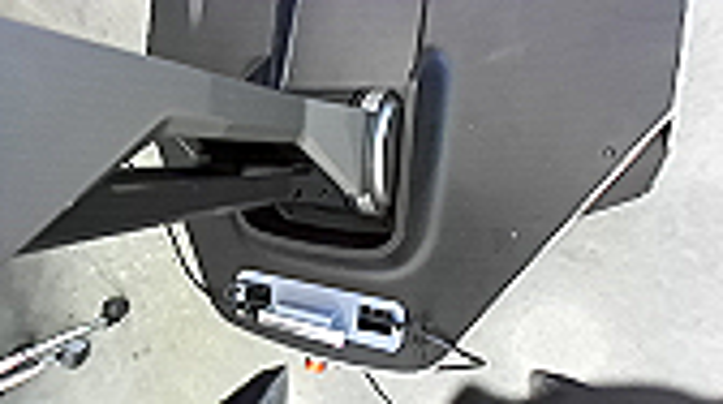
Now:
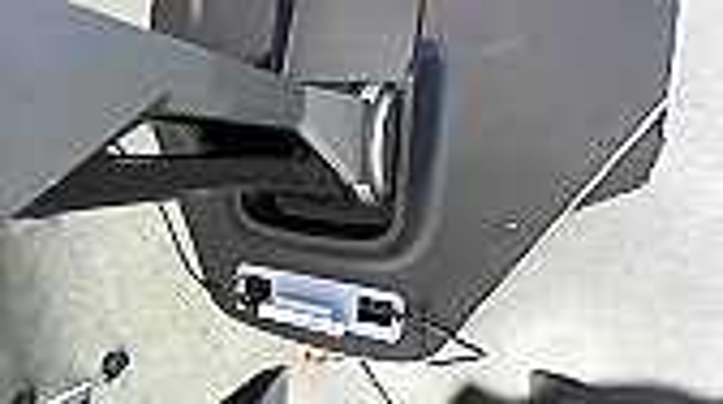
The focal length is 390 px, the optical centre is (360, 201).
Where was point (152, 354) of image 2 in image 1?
[153, 300]
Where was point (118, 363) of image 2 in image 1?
[118, 307]
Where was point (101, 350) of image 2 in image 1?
[101, 297]
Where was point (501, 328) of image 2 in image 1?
hidden
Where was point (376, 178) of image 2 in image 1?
moved
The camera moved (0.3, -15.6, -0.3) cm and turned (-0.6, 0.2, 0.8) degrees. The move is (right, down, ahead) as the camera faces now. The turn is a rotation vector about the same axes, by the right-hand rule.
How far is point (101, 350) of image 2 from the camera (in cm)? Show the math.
In image 1: (101, 297)
Lens distortion: small
Corrected for the turn = (101, 297) rotated by (0.6, -0.2, -0.8) degrees = (101, 297)
Shift in y = 297 - 350 = -53 px
Pixels from centre = 297 - 201 = 96 px
Depth = (focal length · move down - pixels from centre · move ahead) / shift = (390 · (-15.6) - 96 · (-0.3)) / (-53) = (-6084 - (-28.8)) / (-53) = -6055.2 / (-53) = 114.2 cm
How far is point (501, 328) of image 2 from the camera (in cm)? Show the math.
In image 1: hidden, so can't triangulate
Depth by eye ≈ 70.3 cm
